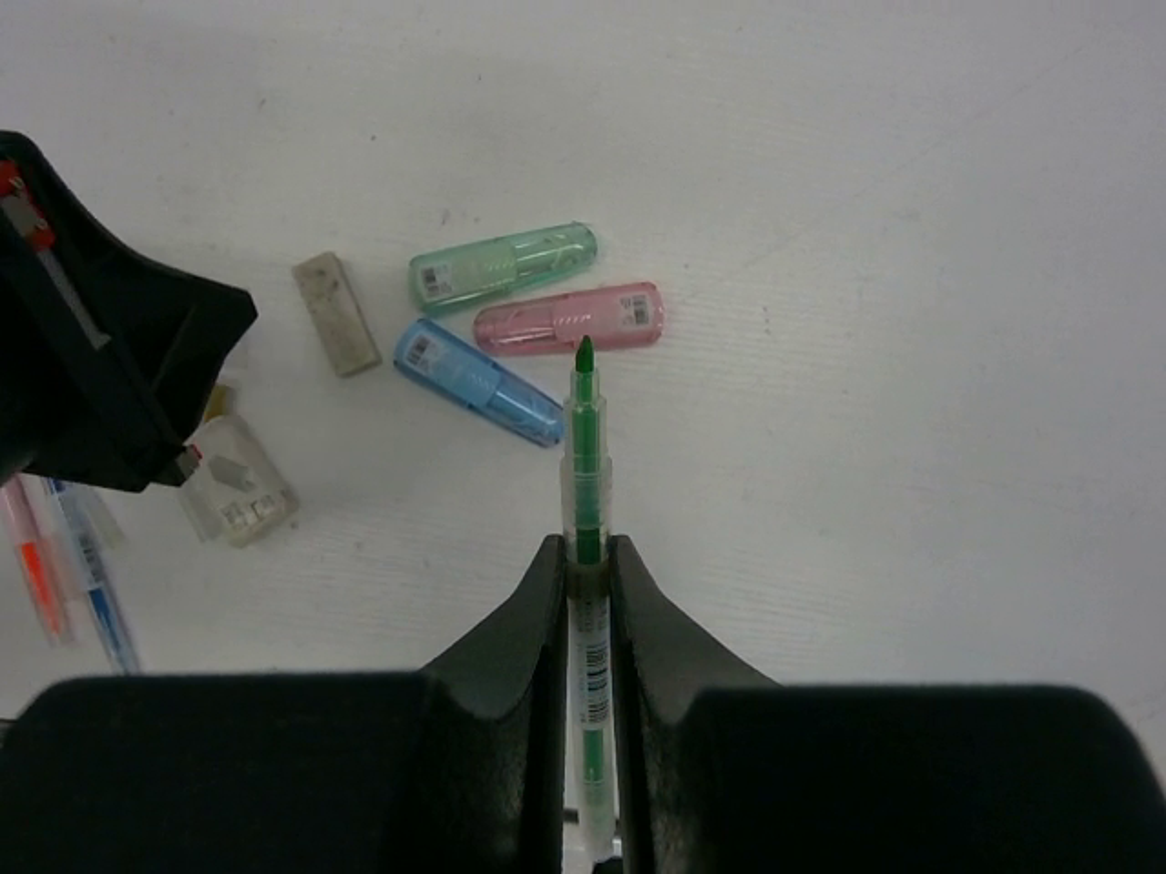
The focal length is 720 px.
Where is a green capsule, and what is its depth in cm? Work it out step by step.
Location: (505, 266)
Edges: (410, 289), (596, 246)
Apparent span = √((596 - 410)² + (289 - 246)²) = 191 px
Real span ≈ 8.5 cm
Depth = focal length × real span / apparent span = 720 × 8.5 / 191 = 32.0 cm
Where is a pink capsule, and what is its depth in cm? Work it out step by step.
Location: (569, 317)
Edges: (474, 331), (663, 312)
Apparent span = √((663 - 474)² + (331 - 312)²) = 190 px
Real span ≈ 8.5 cm
Depth = focal length × real span / apparent span = 720 × 8.5 / 190 = 32.2 cm
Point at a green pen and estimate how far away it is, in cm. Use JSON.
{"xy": [585, 474], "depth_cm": 12.9}
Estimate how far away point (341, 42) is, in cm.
32.8
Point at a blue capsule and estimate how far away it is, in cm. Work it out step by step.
Location: (478, 379)
Edges: (468, 408), (496, 361)
Apparent span = √((496 - 468)² + (408 - 361)²) = 55 px
Real span ≈ 2.4 cm
Depth = focal length × real span / apparent span = 720 × 2.4 / 55 = 31.4 cm
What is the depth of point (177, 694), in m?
0.03
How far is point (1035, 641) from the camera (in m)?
0.33
